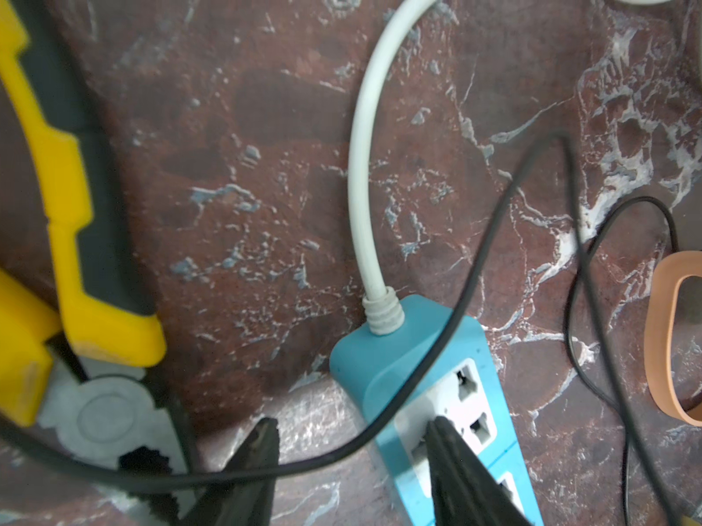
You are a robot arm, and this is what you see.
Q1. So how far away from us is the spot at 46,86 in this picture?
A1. Around 6.5 cm.

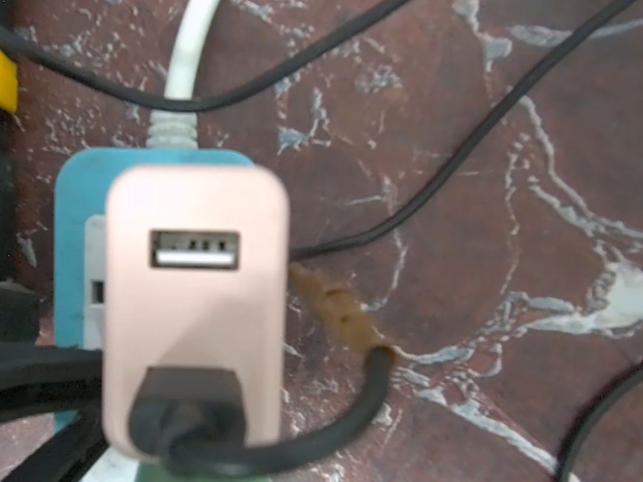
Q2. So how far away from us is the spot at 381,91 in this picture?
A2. Around 15.1 cm.

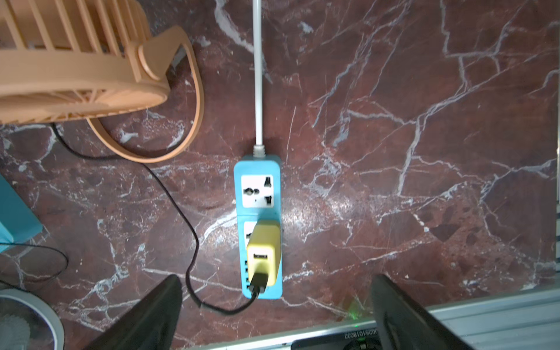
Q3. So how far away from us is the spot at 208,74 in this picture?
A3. Around 21.8 cm.

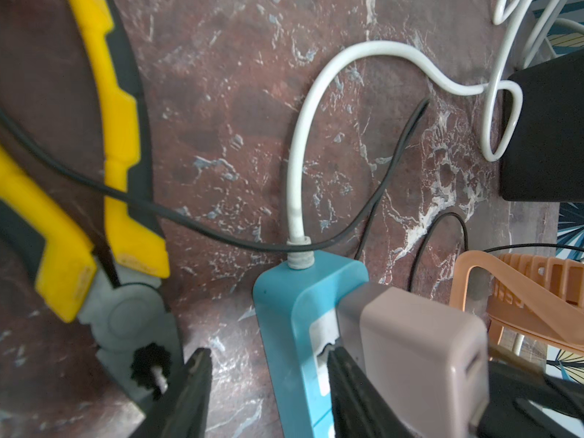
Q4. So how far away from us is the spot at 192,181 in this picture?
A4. Around 10.0 cm.

